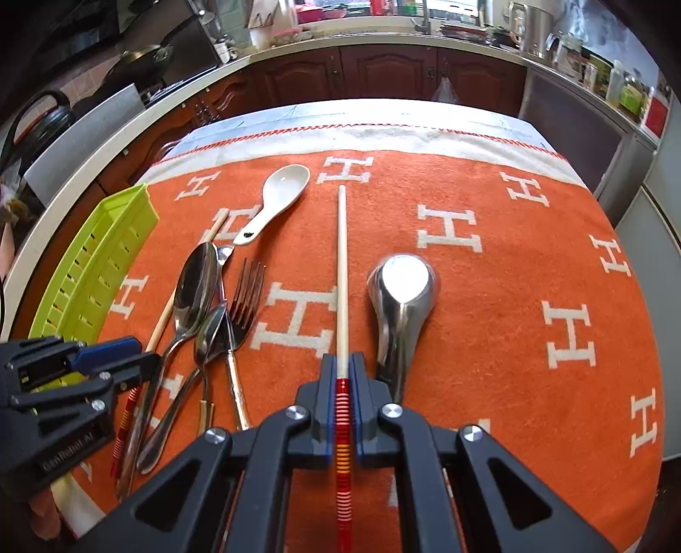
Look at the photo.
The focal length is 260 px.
> Depth-wise, how much farther is pixel (497, 139) than pixel (299, 466)?
0.176 m
> Camera-wise, pixel (255, 179) or pixel (387, 507), which is closer?
pixel (387, 507)
> Can you estimate how far pixel (387, 507) is from pixel (497, 139)?
0.372 m
> Which has the larger depth value, pixel (354, 308) or pixel (382, 155)?
pixel (382, 155)
> Distance from pixel (255, 179) to pixel (382, 155)?
0.128 m
> Range to pixel (490, 353)?
0.121 m
> how far is pixel (354, 308) from pixel (299, 466) in real life
0.094 m
